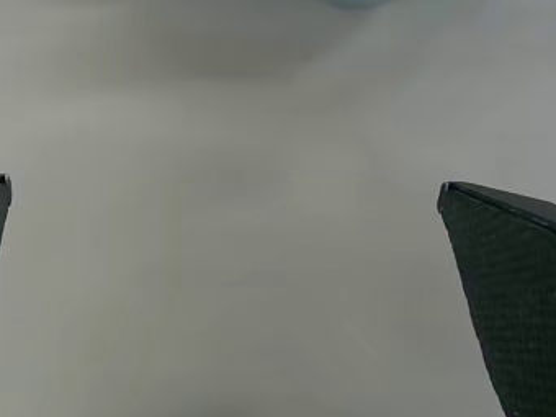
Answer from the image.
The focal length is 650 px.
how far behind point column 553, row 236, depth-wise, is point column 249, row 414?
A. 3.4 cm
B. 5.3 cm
A. 3.4 cm
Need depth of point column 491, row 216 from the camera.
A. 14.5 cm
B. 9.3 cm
B. 9.3 cm
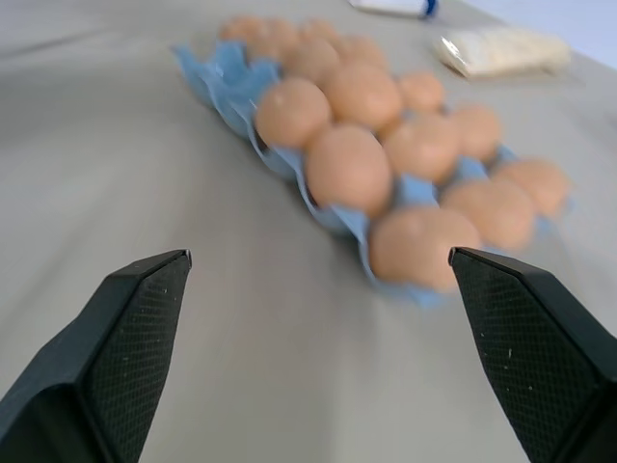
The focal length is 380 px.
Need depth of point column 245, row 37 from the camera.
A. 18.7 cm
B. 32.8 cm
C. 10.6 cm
B. 32.8 cm
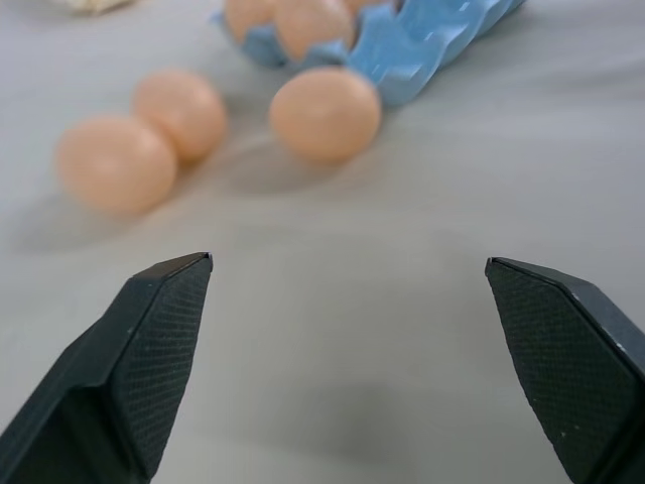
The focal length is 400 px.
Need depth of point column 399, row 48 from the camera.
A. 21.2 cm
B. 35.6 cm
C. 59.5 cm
A. 21.2 cm
